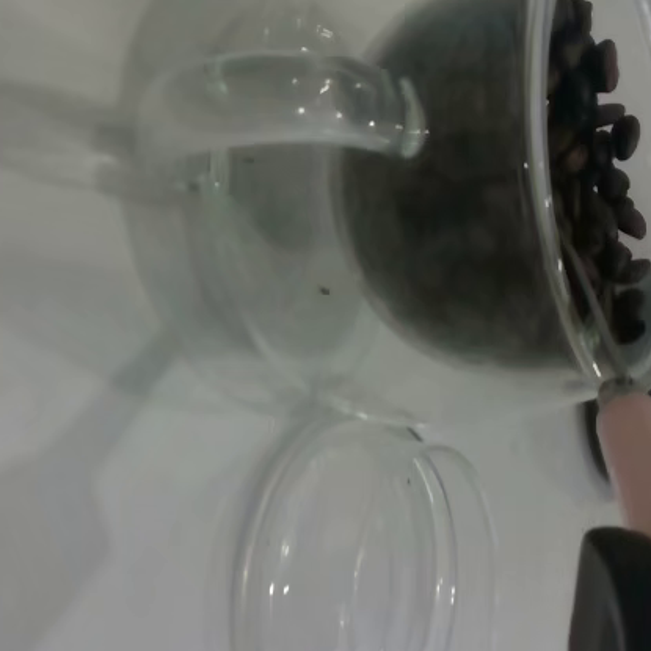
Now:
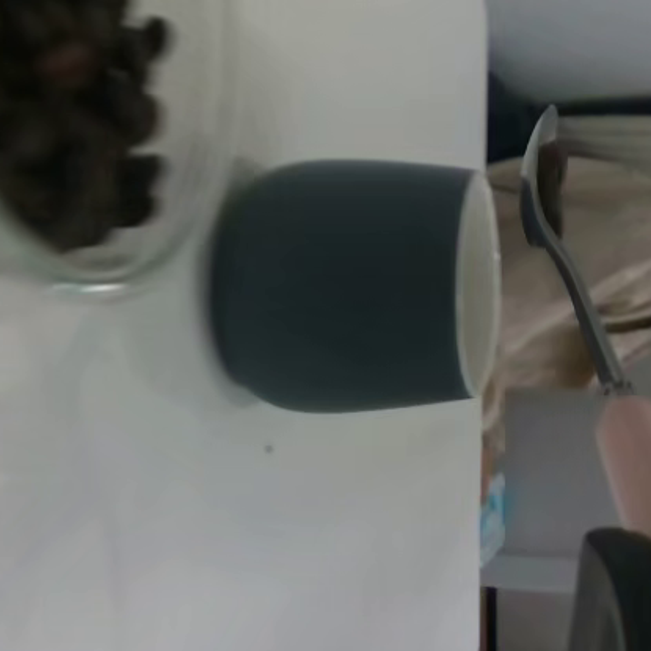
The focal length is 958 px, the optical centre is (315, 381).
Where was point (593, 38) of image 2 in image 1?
out of view
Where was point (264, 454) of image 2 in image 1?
hidden
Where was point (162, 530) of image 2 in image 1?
[548, 605]
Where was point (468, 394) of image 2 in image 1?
out of view
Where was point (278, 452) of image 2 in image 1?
hidden
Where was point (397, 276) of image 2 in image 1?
out of view
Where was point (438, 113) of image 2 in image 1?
out of view
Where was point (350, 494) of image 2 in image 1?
out of view
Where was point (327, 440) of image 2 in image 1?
out of view
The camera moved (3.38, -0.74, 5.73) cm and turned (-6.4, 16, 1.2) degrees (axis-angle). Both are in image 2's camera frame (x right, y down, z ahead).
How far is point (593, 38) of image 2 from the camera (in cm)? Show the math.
Same point in image 1: out of view, so can't triangulate
Estimated depth ≈ 100.9 cm
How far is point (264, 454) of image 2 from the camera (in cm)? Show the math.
Same point in image 1: hidden, so can't triangulate
Estimated depth ≈ 38.2 cm
